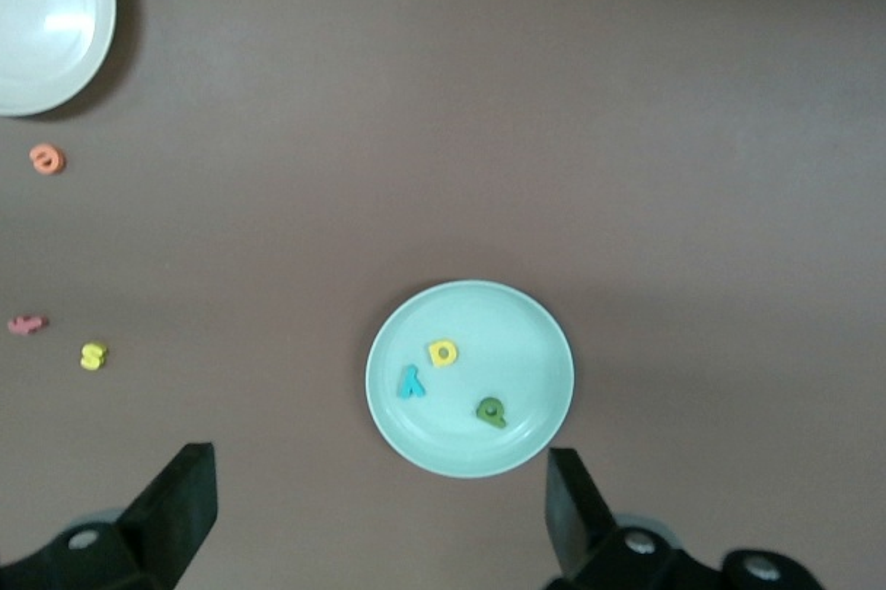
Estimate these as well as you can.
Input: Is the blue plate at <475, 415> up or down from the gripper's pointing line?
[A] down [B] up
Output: [A]
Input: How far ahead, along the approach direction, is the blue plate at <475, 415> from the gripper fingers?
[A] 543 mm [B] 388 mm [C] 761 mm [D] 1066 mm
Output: [B]
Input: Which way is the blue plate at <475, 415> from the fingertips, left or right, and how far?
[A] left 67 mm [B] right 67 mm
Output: [B]
